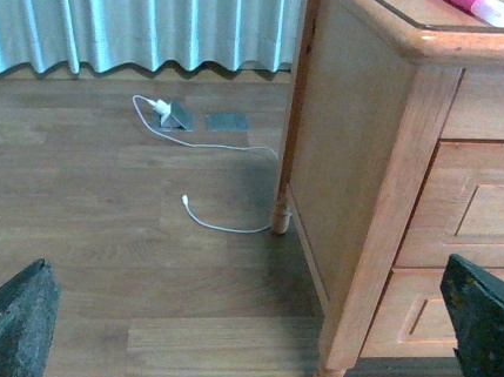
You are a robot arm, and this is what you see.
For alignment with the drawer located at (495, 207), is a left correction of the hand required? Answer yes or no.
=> no
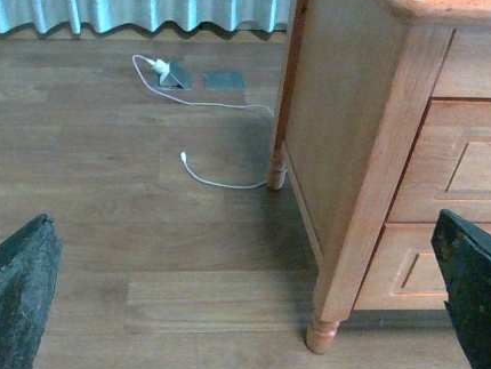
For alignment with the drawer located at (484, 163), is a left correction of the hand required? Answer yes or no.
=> no
